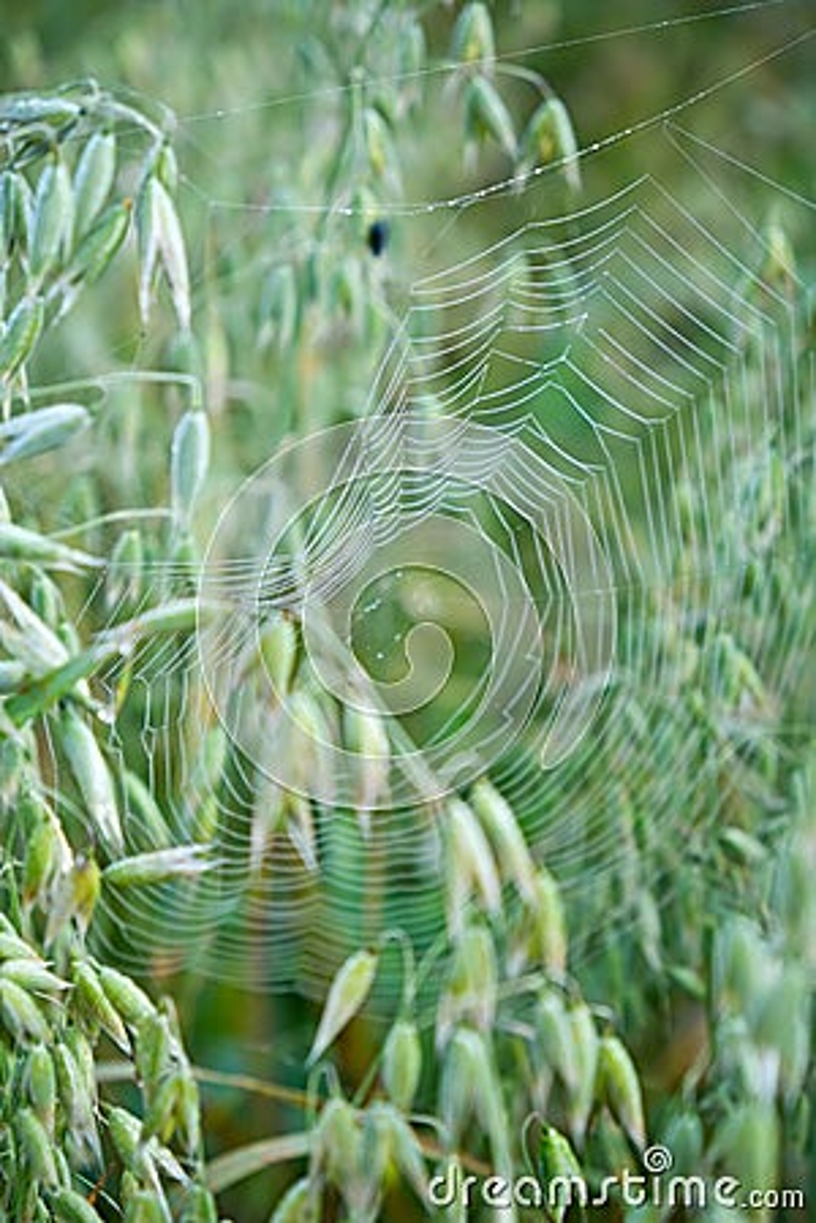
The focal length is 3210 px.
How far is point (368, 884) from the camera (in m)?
0.622
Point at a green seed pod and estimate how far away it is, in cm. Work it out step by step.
Position in the image: (172, 254)
Edges: (156, 180), (189, 330)
Size in pixels = sqrt((189 - 156)**2 + (330 - 180)**2) = 154 px
Physical size ~ 2.4 cm
Distance from the camera = focal length * physical size / size in pixels = 3210 * 2.4 / 154 = 50.0 cm
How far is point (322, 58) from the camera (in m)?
0.641
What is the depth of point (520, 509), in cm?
62.2
